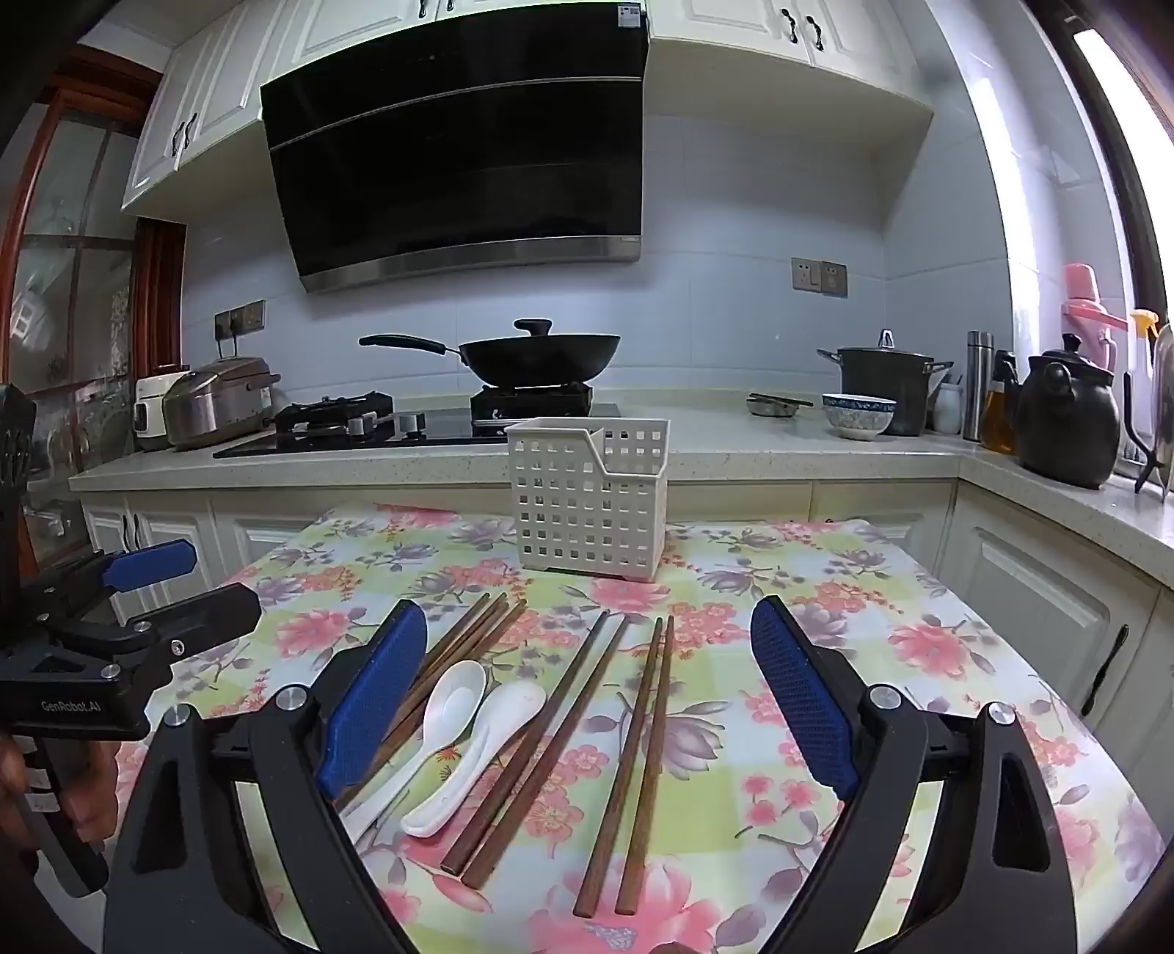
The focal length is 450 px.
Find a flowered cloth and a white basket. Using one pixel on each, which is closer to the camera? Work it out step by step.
Flowered cloth: pixel (743, 823), depth ≈ 17.0 cm
White basket: pixel (588, 481), depth ≈ 41.9 cm
Comparison: 17.0 < 41.9
Closer to the camera: flowered cloth
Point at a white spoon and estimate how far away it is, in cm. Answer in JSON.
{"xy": [511, 704], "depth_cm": 24.8}
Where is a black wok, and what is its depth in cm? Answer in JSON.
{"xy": [544, 359], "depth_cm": 73.4}
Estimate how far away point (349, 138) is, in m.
0.70
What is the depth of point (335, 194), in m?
0.81
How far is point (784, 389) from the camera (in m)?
1.13
